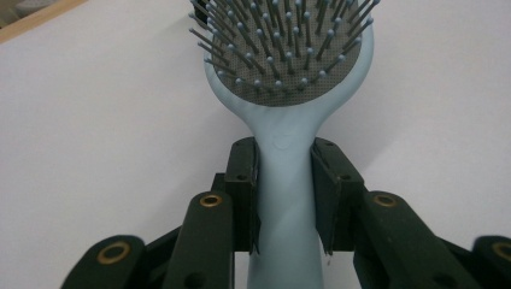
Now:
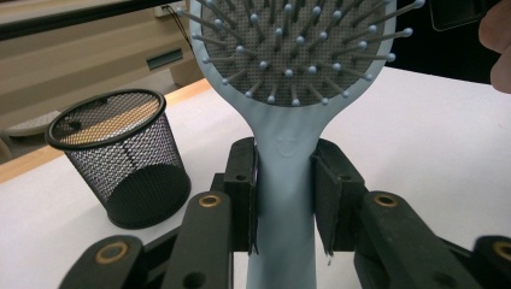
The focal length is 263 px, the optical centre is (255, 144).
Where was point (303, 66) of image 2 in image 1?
moved
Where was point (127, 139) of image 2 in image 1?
out of view
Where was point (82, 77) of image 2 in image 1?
out of view
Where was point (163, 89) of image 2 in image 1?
out of view
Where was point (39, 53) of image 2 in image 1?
out of view
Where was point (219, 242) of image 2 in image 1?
on the gripper
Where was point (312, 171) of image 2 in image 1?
on the gripper
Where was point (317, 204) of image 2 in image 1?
on the gripper
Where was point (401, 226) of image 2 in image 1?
on the gripper
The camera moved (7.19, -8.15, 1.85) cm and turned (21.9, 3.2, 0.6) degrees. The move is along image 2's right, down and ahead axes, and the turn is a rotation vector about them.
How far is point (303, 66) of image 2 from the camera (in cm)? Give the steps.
In image 1: it moved, so can't triangulate
Depth by eye ≈ 7.9 cm
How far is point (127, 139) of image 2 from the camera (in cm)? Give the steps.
In image 1: out of view, so can't triangulate
Depth by eye ≈ 18.5 cm
